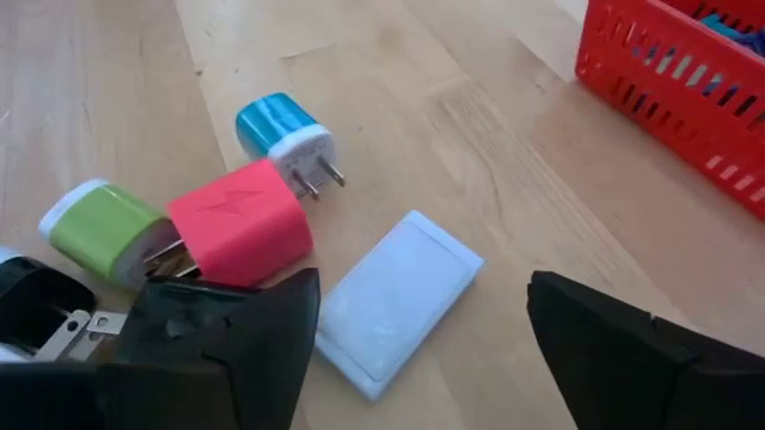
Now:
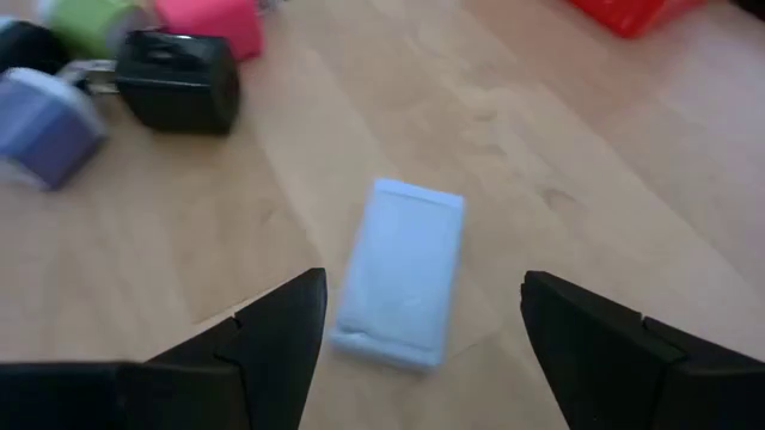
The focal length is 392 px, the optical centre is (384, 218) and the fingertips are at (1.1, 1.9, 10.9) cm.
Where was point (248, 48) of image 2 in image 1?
[296, 253]
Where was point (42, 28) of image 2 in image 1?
[48, 267]
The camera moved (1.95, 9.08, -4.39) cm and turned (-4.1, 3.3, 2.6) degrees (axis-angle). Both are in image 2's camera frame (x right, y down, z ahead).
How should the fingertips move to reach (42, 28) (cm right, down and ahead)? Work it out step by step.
Same point in image 1: (48, 267)
Lens distortion: small
Corrected for the turn = (48, 267) rotated by (4.1, -3.3, -2.6) degrees = (12, 257)
Shift in y = 257 - 28 = 229 px
Pixels from centre = 257 - 218 = 39 px
Depth = (focal length × move down - pixels from centre × move ahead) / shift = (392 × 9.08 - 39 × (-4.39)) / 229 = (3559.36 - (-171.21)) / 229 = 3730.57 / 229 = 16.3 cm
Right of the camera ≈ -14.4 cm
Down from the camera ≈ -8.0 cm
From the fingertips = (right, down, depth) - fingertips = (-14.4, -8.0, 16.3) - (1.1, 1.9, 10.9) = (-15.5, -9.9, 5.4) cm
Would closing now pinch that exact spot? no
